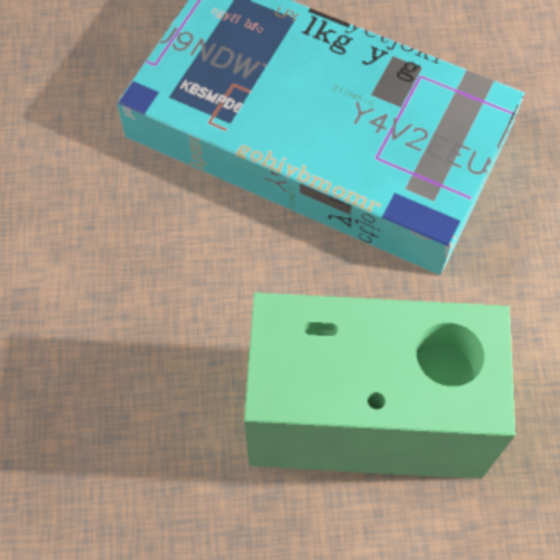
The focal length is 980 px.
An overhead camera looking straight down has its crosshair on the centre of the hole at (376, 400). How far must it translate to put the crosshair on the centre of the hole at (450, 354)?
31 mm
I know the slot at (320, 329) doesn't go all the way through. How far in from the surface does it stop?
7 mm
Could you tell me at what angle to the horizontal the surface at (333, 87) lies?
0°
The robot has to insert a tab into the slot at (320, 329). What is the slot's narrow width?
5 mm
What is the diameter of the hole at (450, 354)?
24 mm
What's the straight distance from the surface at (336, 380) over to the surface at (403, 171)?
111 mm
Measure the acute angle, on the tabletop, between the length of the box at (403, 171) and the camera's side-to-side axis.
27°
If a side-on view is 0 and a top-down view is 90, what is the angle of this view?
65°
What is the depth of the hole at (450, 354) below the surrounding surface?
20 mm
